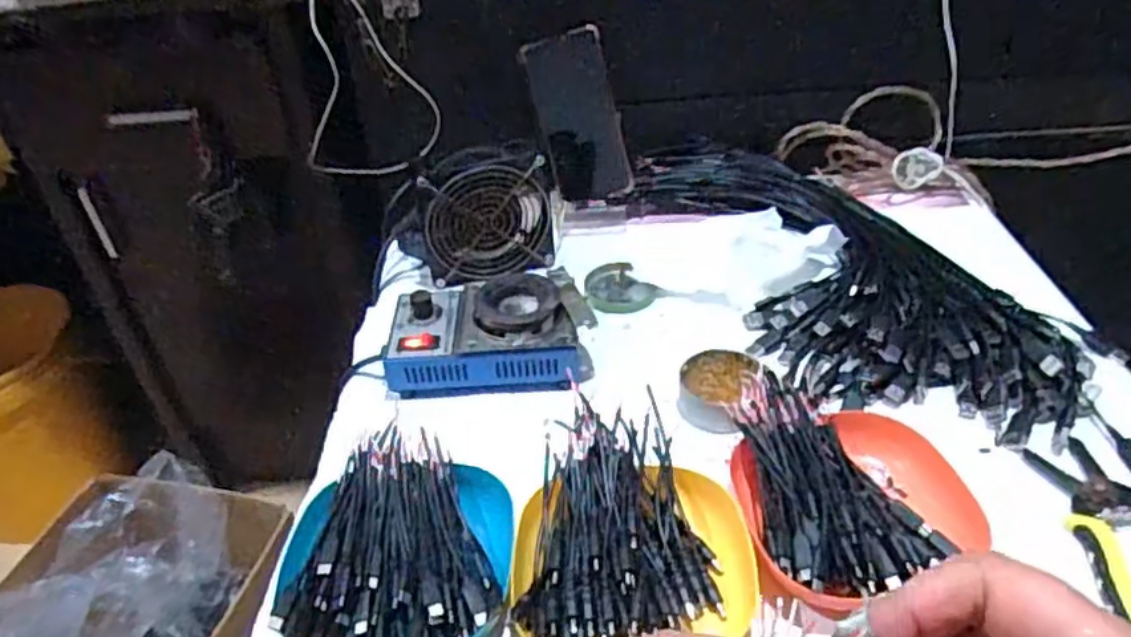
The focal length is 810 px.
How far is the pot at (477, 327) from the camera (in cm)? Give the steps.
Edges: (389, 336), (597, 324)
Physical span ≈ 16.7 cm
Span in pixels = sqrt((597 - 389)^2 + (336 - 324)^2) = 208 px
Depth = focal length * physical span / span in pixels = 810 * 16.7 / 208 = 65.0 cm
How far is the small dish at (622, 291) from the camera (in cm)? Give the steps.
Edges: (584, 290), (660, 290)
Physical span ≈ 6.9 cm
Span in pixels = 660 - 584 = 76 px
Depth = focal length * physical span / span in pixels = 810 * 6.9 / 76 = 73.5 cm
